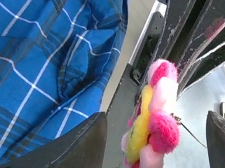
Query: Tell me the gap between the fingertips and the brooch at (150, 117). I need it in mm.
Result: That's about 36 millimeters.
